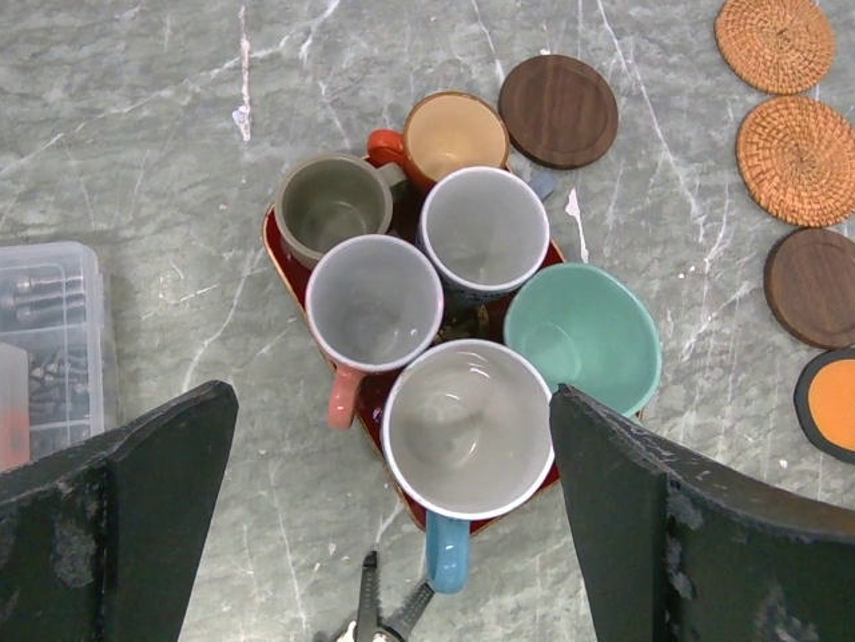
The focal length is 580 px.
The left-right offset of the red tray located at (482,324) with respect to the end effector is 0.050 metres to the right.
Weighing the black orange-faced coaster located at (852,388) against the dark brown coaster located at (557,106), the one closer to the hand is the dark brown coaster.
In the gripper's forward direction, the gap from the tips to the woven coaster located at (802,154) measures 0.299 metres.
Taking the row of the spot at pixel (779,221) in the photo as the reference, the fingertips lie below it.
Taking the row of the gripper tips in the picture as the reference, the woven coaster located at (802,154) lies above it.
